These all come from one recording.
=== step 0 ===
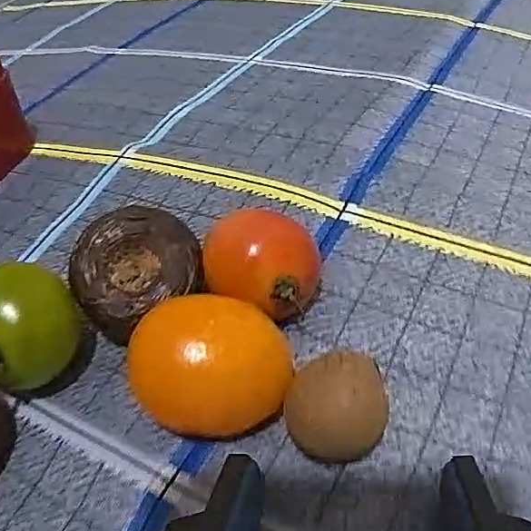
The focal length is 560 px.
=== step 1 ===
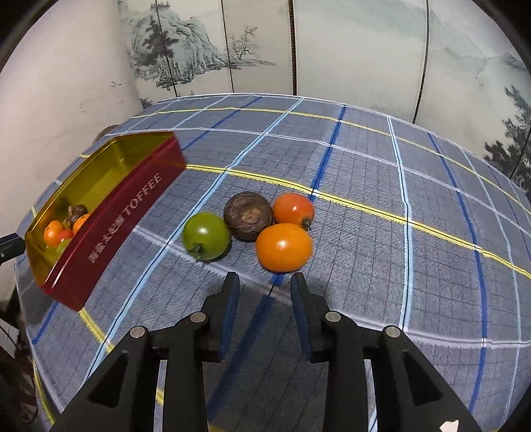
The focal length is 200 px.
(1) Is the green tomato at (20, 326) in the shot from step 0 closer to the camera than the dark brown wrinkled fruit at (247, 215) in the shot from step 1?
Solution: yes
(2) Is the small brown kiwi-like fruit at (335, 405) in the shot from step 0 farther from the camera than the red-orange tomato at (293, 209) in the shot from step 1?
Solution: no
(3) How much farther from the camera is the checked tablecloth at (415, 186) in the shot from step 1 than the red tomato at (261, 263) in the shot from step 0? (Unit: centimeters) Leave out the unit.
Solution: 6
